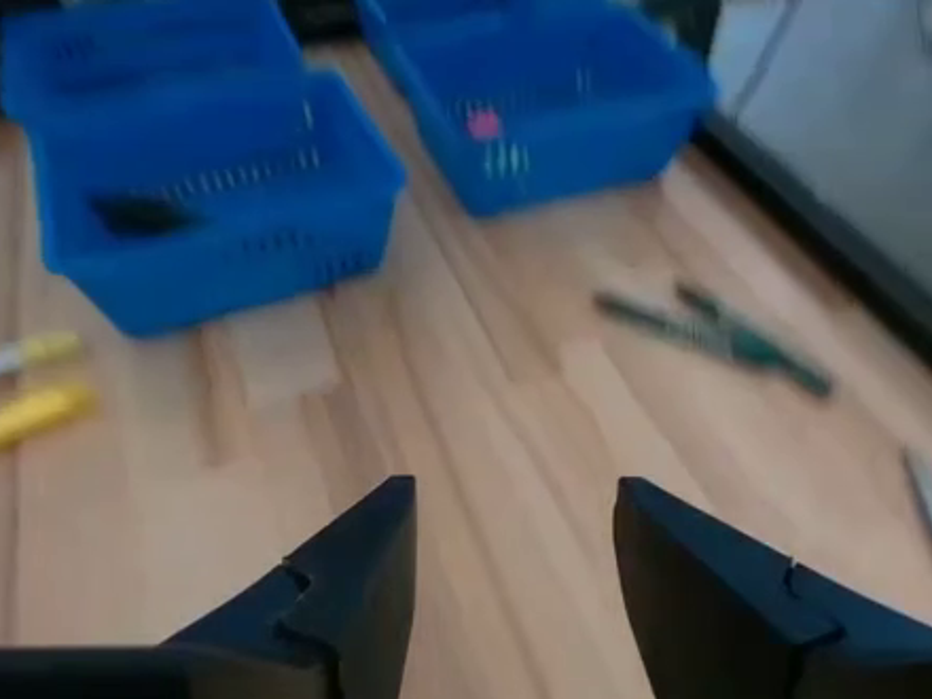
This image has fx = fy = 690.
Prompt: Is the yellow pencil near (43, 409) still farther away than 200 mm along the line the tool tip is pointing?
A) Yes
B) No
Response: B

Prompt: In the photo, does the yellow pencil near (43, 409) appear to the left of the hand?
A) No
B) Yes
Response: B

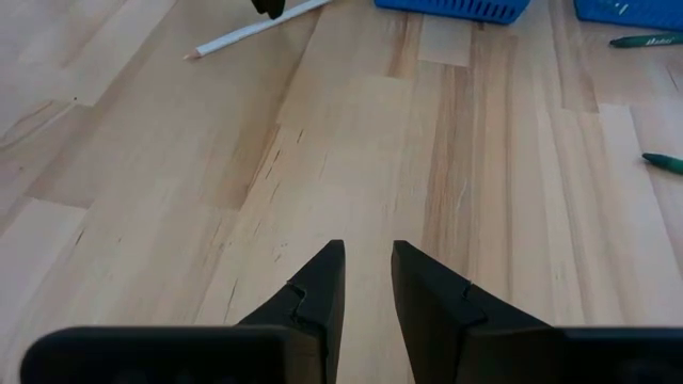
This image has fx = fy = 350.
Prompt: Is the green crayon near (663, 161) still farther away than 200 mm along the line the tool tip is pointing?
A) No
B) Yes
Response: A

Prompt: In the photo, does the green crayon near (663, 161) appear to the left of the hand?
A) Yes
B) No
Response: B

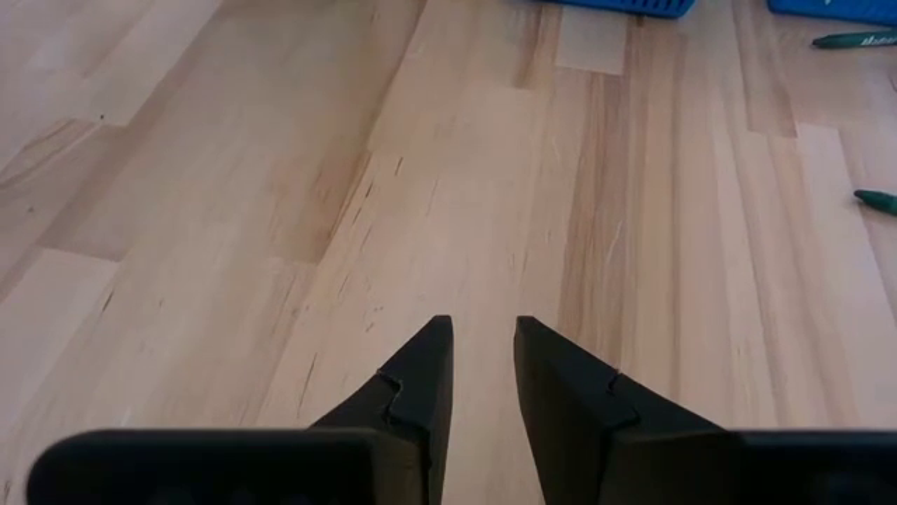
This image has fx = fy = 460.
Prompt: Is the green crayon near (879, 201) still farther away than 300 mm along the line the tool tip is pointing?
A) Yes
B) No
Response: B

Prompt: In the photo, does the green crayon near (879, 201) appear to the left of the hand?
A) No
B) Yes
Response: A

